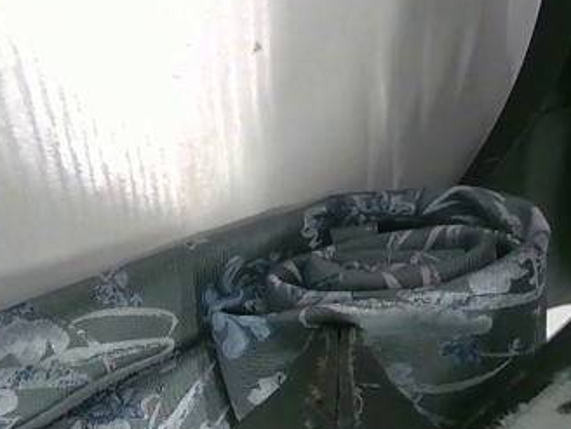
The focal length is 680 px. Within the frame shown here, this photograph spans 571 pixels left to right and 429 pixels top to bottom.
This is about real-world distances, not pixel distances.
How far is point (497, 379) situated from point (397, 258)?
34 mm

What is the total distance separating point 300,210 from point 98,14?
6.1 cm

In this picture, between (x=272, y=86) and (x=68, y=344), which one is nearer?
(x=68, y=344)

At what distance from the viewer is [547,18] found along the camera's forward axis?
0.597 feet

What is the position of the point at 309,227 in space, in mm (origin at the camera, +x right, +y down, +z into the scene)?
(6, 3, 155)

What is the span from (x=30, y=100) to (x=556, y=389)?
11.5 cm

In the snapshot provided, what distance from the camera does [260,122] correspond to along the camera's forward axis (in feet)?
0.497

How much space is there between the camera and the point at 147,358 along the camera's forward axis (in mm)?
133

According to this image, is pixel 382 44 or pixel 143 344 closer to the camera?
pixel 143 344

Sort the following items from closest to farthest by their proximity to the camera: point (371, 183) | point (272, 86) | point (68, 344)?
point (68, 344) < point (272, 86) < point (371, 183)

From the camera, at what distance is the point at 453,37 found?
184 mm

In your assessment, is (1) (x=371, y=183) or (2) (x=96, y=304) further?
(1) (x=371, y=183)

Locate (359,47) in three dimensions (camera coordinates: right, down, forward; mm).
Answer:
(18, -40, 164)

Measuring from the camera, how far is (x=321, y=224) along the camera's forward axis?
15.7 centimetres

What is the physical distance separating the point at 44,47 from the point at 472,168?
11.8 centimetres

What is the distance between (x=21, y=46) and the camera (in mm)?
116

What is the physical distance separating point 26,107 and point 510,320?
0.102 m

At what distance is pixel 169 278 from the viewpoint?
137 mm

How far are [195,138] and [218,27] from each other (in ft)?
0.075

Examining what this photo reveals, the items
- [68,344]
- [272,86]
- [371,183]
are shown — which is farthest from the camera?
[371,183]

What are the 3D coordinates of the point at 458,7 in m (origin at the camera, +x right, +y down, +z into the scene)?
(0.047, -0.056, 0.182)

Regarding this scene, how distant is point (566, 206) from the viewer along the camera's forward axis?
18.9cm

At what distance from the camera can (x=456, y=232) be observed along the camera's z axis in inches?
5.70
